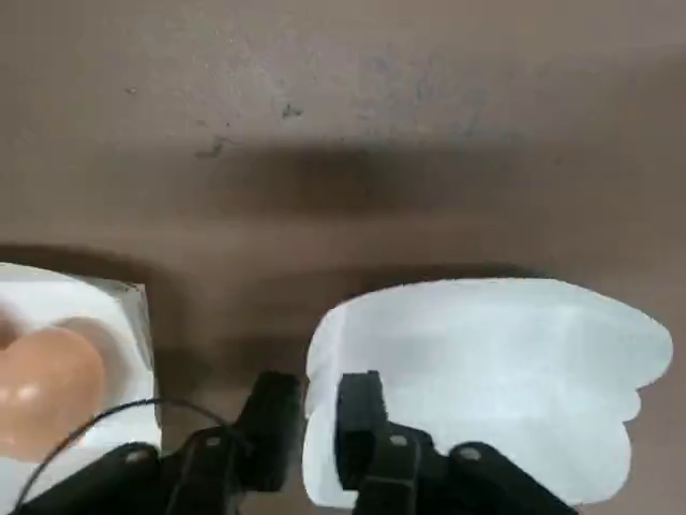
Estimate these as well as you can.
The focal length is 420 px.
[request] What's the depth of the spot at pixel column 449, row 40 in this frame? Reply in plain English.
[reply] Seen from the camera, the spot at pixel column 449, row 40 lies at a depth of 168 millimeters.
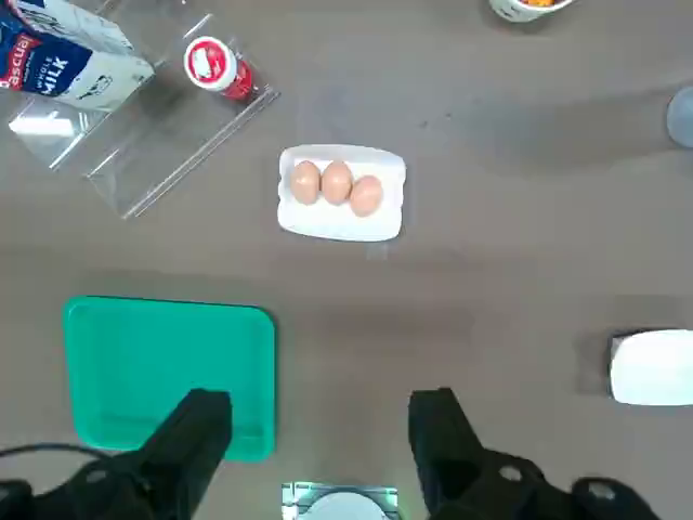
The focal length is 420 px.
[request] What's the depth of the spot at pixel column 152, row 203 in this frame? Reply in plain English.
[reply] Seen from the camera, the spot at pixel column 152, row 203 lies at a depth of 625 millimeters.
